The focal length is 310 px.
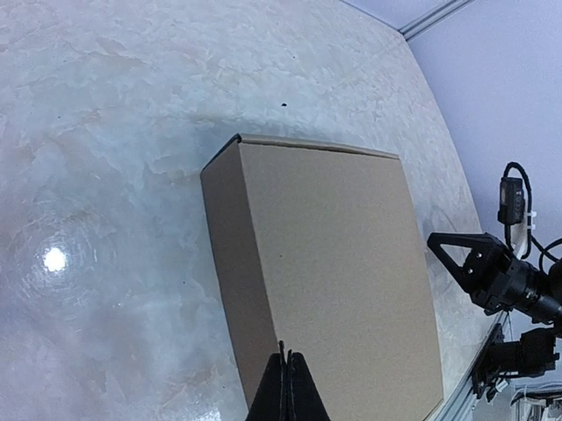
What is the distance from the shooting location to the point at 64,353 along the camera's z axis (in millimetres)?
139

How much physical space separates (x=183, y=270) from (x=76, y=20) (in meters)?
0.23

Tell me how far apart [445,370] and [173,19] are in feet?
1.82

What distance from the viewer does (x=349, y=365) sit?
18.9 cm

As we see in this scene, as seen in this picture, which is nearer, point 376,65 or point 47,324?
point 47,324

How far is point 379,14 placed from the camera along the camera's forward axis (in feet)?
1.97

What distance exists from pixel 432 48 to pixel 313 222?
72.9cm

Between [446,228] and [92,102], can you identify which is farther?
[446,228]

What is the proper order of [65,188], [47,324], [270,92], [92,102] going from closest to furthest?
[47,324]
[65,188]
[92,102]
[270,92]

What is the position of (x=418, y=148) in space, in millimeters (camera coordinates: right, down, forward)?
(227, -104, 477)

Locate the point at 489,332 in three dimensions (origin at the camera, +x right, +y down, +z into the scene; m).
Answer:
(0.427, 0.251, 0.506)

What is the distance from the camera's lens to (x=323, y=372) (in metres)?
0.17

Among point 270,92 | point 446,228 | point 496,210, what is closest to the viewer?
point 270,92

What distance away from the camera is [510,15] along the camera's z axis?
48.1 cm

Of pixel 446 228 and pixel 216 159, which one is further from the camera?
pixel 446 228

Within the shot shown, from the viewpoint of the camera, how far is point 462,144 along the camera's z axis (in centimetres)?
66.0

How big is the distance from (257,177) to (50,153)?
0.14m

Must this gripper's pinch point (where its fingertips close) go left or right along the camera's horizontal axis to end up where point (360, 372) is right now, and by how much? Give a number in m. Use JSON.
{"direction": "right", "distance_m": 0.054}

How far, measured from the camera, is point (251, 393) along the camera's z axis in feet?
0.63

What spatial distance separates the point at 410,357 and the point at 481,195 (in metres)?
0.57

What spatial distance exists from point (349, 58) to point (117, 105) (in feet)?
1.15

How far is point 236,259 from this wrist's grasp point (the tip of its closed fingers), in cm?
10.4

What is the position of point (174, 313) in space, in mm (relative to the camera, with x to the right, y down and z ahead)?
(-71, 68, 189)

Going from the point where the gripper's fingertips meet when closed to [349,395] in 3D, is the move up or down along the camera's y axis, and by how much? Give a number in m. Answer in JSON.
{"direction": "down", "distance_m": 0.074}

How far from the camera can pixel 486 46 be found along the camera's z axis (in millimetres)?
552

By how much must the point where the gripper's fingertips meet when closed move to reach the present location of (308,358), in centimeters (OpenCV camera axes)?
(1.5, 3.8, 7.8)

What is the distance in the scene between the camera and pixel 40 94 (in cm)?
16.4
